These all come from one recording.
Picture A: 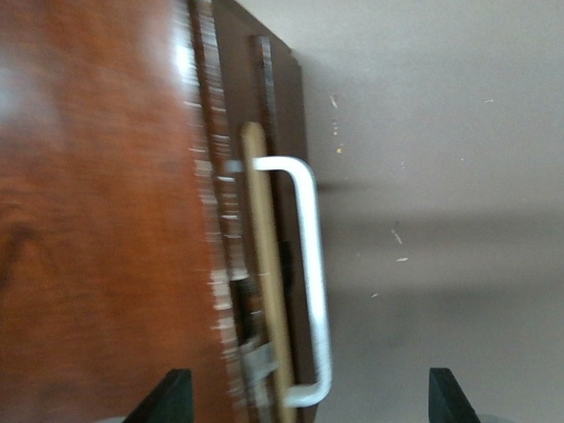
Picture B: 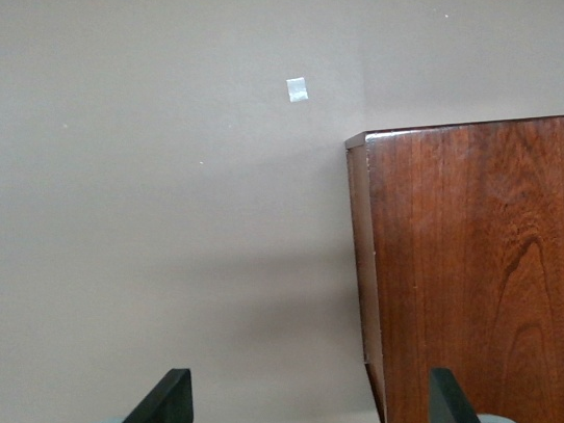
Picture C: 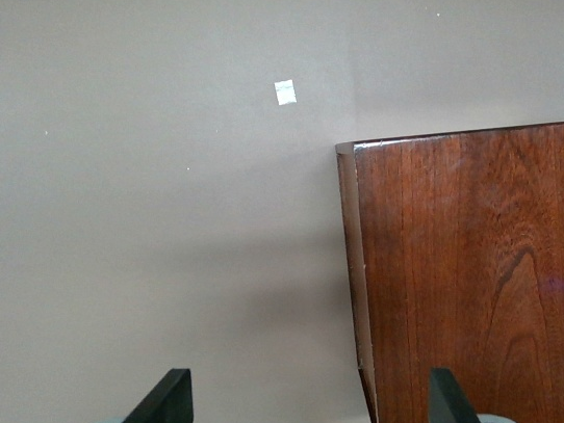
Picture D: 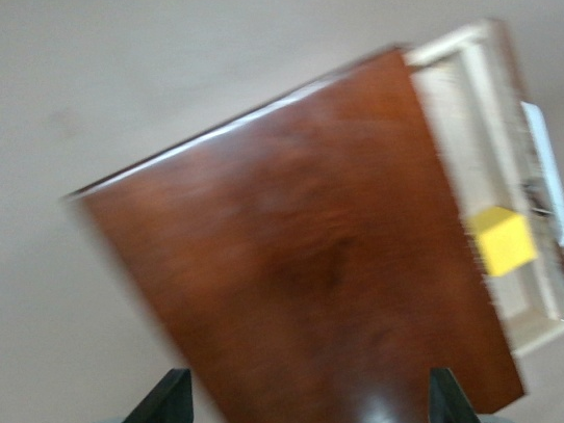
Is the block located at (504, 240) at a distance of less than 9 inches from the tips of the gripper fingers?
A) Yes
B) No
B
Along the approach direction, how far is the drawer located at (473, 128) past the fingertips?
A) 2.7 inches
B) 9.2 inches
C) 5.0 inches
B
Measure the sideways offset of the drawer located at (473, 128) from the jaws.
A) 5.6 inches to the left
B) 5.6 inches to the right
B
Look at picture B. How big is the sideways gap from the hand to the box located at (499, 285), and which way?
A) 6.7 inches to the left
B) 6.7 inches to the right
B
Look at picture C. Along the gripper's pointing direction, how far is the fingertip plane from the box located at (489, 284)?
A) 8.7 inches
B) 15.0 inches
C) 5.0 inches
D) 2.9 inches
A
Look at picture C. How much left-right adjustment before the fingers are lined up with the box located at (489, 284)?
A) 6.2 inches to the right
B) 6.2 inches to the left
A
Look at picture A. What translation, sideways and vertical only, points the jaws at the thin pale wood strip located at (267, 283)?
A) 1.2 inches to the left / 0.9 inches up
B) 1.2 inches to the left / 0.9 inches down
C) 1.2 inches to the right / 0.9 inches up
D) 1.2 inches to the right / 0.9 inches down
A
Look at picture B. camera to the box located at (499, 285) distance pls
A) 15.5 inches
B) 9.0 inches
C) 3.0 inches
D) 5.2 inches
A
